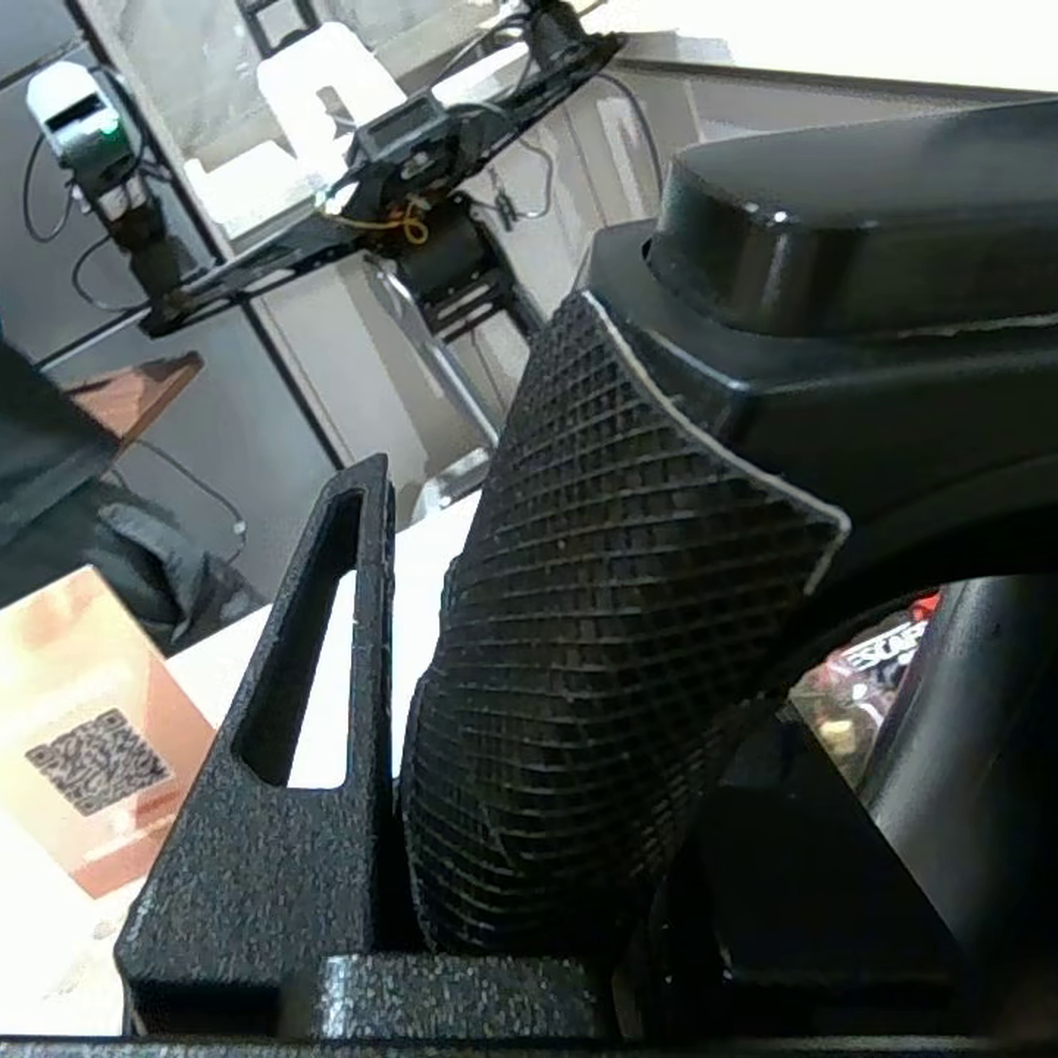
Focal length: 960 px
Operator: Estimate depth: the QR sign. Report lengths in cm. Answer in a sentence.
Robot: It's roughly 41.5 centimeters from the lens.
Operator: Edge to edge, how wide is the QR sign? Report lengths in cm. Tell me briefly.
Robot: Just about 4.4 centimeters.
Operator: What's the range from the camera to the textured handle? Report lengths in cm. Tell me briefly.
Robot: Close to 5.4 centimeters.
